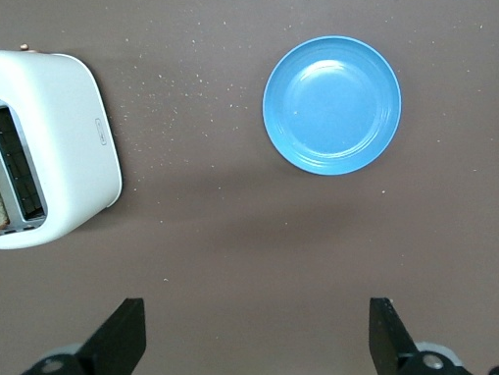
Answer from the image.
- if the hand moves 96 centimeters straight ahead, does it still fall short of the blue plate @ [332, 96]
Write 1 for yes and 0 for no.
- 0
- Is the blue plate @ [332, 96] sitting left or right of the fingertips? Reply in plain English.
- Easy: right.
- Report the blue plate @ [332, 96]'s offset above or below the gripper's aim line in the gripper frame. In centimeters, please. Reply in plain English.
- You need 12.3 centimeters up.
